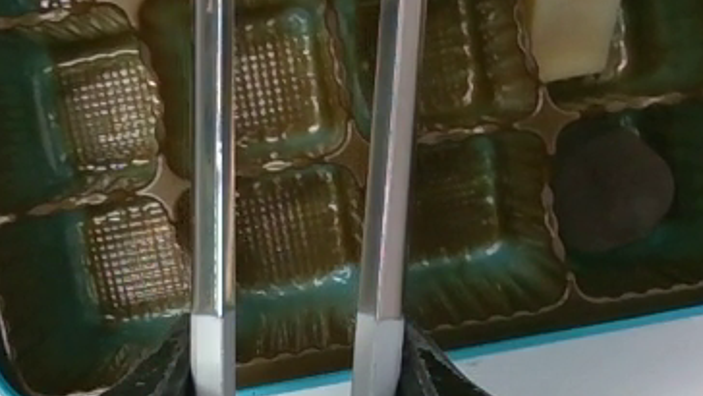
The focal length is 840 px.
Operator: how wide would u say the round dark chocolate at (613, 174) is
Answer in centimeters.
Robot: The width of the round dark chocolate at (613, 174) is 3.1 cm.
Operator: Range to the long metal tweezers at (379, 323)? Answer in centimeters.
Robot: The z-distance from the camera to the long metal tweezers at (379, 323) is 11.3 cm.
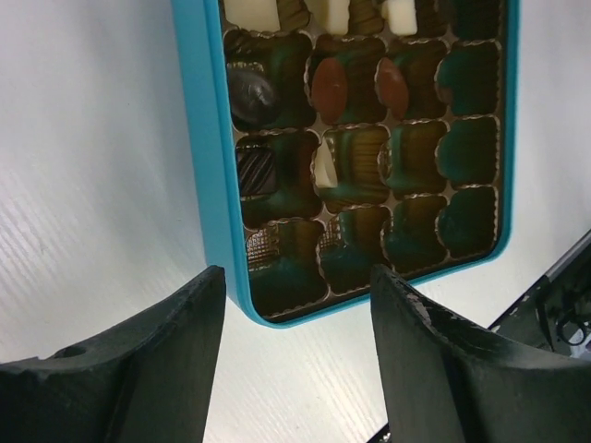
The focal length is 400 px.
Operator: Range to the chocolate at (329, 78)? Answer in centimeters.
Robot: The z-distance from the camera to the chocolate at (329, 78) is 20.5 cm.
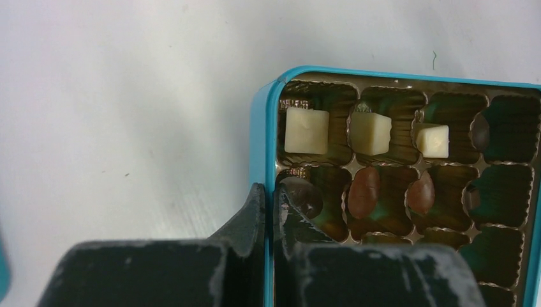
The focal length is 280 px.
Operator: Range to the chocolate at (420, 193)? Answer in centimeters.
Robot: The z-distance from the camera to the chocolate at (420, 193) is 17.9 cm.
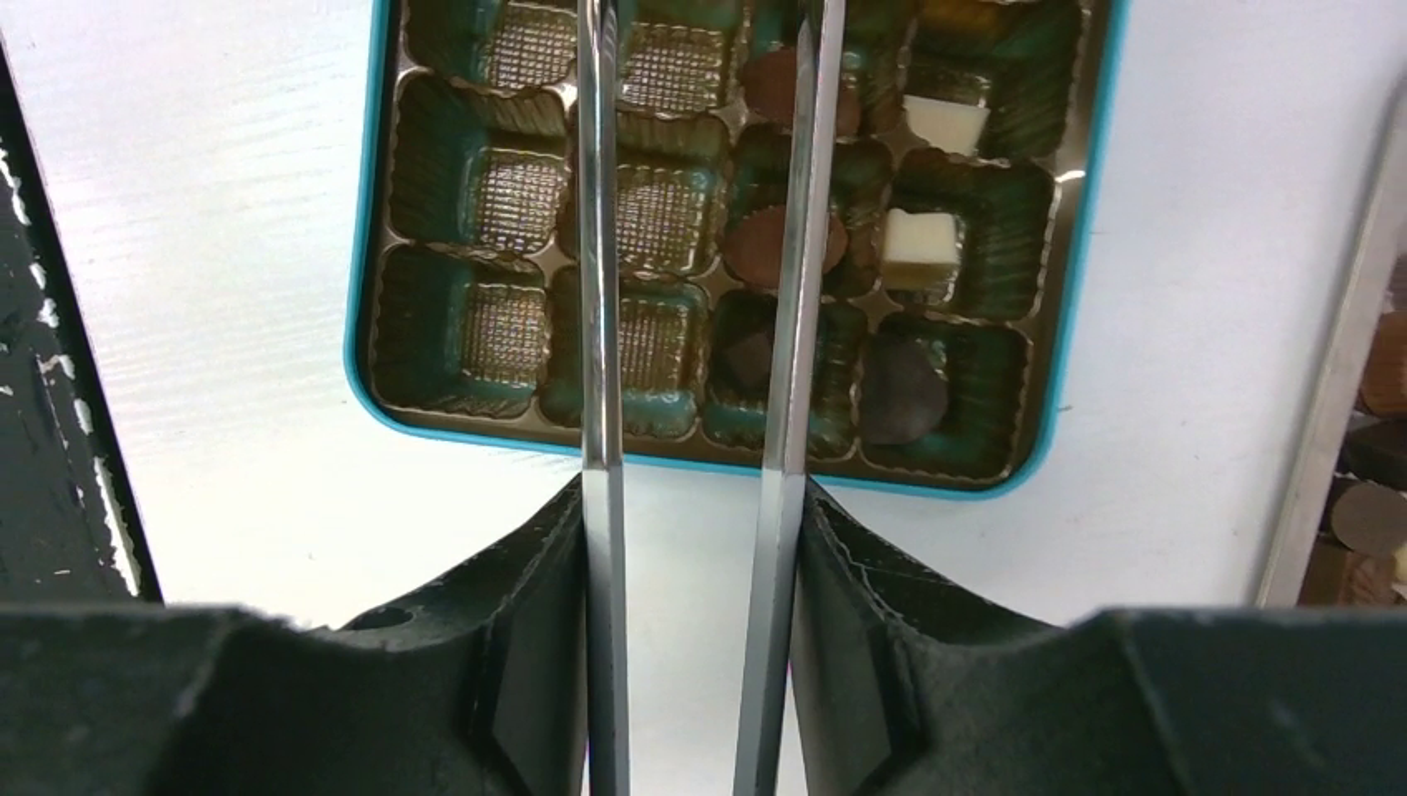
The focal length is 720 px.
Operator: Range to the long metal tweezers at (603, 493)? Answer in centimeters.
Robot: The z-distance from the camera to the long metal tweezers at (603, 493) is 12.6 cm.
